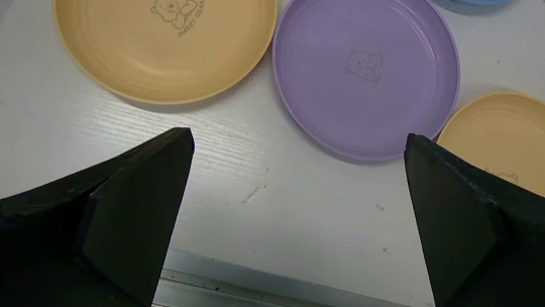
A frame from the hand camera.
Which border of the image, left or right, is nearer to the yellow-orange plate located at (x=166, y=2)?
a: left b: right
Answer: a
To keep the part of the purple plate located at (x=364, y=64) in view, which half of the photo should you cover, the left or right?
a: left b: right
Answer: a
